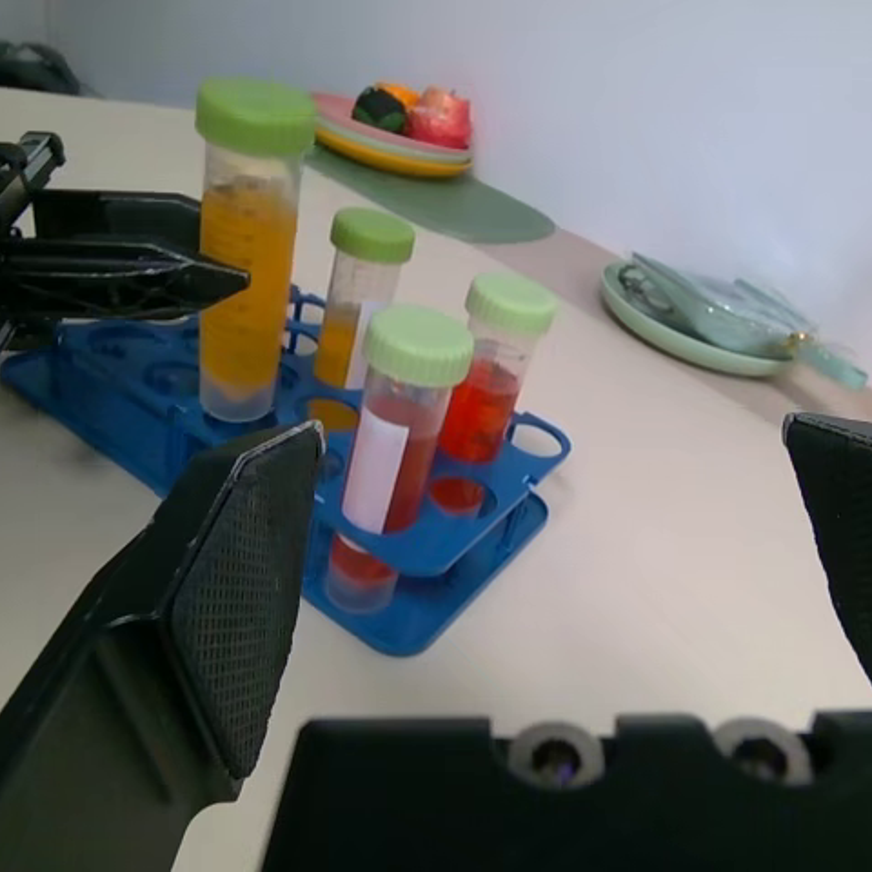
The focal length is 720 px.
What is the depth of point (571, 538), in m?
0.35
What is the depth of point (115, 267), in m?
0.23
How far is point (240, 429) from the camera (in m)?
0.28
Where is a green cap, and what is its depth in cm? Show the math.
Position in the image: (251, 117)
Endpoints: (196, 113), (314, 122)
Size in the image = sqrt((314 - 196)^2 + (122 - 113)^2) = 118 px
True size ≈ 3.5 cm
Distance from the camera = focal length * true size / size in the image = 720 * 3.5 / 118 = 21.4 cm
